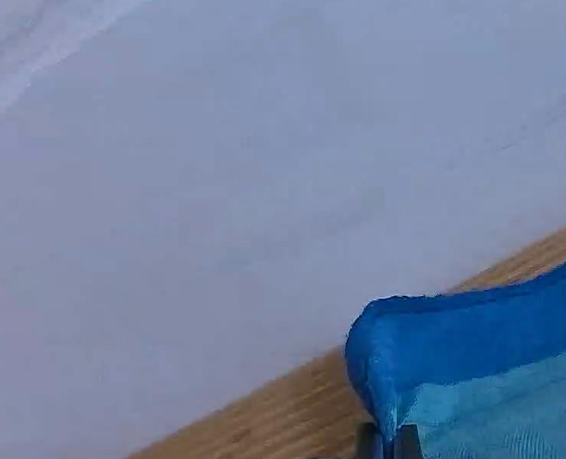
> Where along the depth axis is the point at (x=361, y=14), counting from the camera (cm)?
about 17.3 centimeters
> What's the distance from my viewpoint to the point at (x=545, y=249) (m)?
about 0.203 meters
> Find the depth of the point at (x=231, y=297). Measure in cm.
about 21.6 centimeters
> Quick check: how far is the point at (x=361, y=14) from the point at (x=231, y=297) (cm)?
about 11.2 centimeters
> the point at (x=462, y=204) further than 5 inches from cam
yes
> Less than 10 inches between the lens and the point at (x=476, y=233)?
yes
